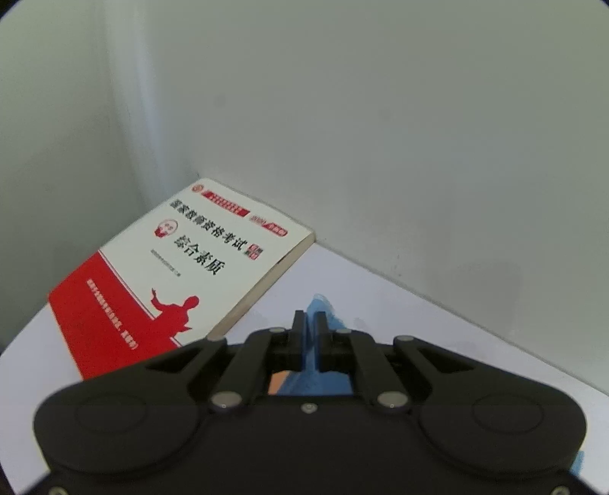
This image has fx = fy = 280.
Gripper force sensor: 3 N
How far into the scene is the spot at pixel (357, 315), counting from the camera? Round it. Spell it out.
Twenty-seven centimetres

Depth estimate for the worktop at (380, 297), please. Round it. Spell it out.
Twenty-eight centimetres

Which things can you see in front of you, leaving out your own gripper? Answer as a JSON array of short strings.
["red and white book", "white table", "pale wall", "blue object partly hidden by the gripper"]

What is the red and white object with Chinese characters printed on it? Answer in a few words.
A Chinese book

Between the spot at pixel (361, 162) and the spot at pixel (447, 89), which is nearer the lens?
The spot at pixel (447, 89)

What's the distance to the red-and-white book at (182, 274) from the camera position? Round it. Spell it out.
Twenty-seven centimetres

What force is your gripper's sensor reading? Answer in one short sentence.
My gripper's force sensor reads 3 N.

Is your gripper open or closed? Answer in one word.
Closed

